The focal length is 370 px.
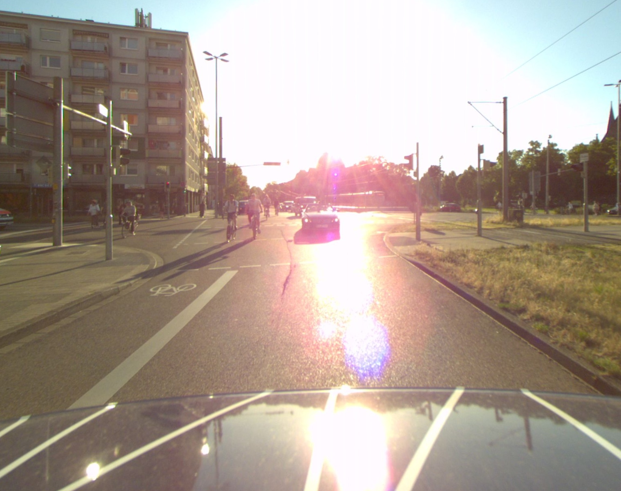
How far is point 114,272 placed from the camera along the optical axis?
31.0 feet

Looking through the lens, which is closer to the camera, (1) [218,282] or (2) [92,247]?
(1) [218,282]

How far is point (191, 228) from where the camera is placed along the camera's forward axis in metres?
22.4

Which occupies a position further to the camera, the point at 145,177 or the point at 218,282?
the point at 145,177

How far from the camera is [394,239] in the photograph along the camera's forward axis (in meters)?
14.6

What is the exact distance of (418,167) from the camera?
42.2 ft

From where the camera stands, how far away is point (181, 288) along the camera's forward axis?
304 inches

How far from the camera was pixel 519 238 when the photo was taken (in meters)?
14.3

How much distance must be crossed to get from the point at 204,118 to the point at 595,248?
215 feet

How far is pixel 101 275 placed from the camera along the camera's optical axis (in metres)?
9.20

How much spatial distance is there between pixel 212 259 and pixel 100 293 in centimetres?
408

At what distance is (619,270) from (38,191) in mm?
49785

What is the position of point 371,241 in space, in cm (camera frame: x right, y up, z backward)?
(244, 22, -1438)

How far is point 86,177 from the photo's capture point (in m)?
40.2

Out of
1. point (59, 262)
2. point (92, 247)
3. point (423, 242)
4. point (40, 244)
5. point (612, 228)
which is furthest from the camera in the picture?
point (612, 228)

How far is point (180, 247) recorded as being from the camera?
14.4 metres

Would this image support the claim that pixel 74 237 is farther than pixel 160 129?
No

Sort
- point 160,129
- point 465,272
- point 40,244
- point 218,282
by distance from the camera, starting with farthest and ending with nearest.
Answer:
point 160,129
point 40,244
point 218,282
point 465,272

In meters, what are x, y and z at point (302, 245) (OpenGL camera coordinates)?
(-0.22, 0.04, -13.44)

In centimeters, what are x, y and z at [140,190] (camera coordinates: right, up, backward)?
(-1994, 673, -4508)

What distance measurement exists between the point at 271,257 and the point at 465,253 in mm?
5649

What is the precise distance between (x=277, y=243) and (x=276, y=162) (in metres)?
31.8

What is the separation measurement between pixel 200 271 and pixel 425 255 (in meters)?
5.64
